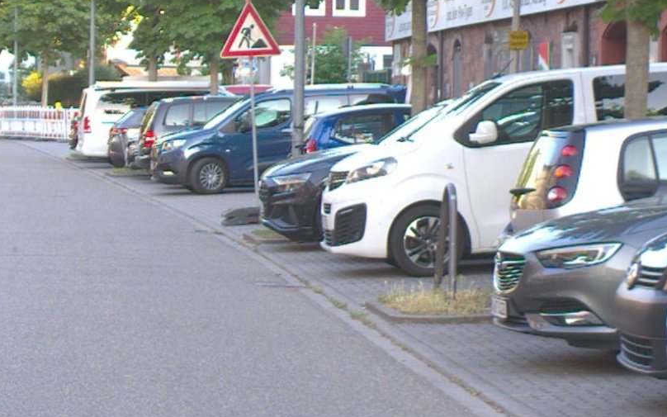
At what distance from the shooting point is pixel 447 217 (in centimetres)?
2637

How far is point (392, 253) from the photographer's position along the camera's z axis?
1034 inches

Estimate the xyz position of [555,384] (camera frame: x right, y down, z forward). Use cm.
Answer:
(133, 105, 1699)

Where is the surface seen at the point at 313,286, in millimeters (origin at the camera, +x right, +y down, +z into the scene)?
(-194, 736, 27210)

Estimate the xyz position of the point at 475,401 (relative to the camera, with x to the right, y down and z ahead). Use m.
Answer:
(0.82, 1.11, 16.46)

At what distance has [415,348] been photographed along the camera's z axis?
2003cm

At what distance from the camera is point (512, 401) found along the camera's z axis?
16178mm

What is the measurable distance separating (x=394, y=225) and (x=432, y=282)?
0.64 meters

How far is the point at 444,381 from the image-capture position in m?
17.5

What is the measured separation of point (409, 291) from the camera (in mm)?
25744

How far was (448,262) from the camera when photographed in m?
26.3

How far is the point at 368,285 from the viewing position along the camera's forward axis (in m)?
26.8

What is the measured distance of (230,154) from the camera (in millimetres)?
48671
